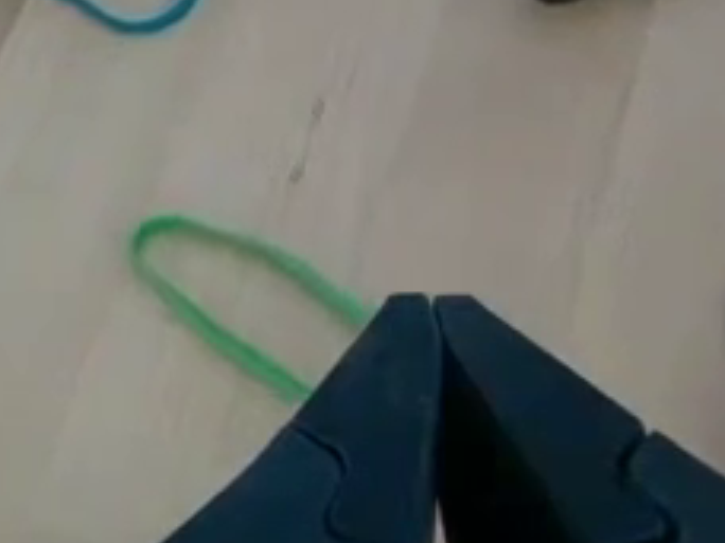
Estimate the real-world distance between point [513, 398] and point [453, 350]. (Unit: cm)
1.1 centimetres
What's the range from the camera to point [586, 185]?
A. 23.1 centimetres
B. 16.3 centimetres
A.
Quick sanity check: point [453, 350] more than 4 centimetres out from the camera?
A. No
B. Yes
B.
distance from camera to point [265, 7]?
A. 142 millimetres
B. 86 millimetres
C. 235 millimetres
C.
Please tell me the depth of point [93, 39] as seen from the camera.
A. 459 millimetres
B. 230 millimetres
B.
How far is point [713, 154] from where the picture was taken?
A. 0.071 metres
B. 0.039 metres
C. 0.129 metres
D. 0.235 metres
D.
